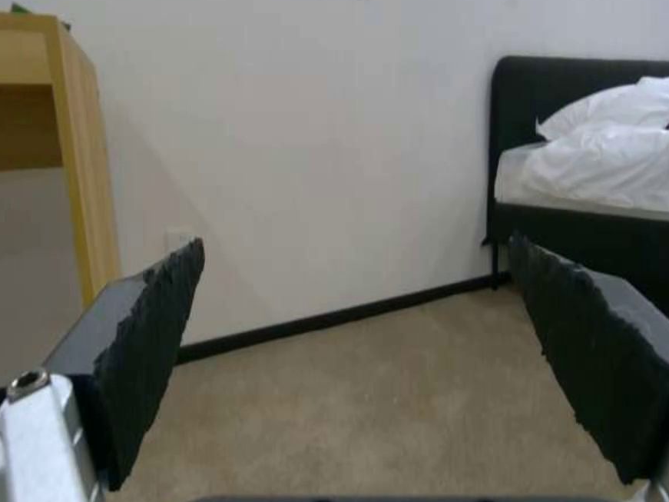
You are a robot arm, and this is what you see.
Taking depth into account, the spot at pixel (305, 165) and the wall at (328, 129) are 0.15m apart.
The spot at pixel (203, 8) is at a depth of 1.28m.
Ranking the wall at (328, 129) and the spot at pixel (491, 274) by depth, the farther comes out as the spot at pixel (491, 274).
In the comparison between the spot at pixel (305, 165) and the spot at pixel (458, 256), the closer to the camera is the spot at pixel (305, 165).
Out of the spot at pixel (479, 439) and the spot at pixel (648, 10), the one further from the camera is the spot at pixel (648, 10).
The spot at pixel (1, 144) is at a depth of 1.05m.
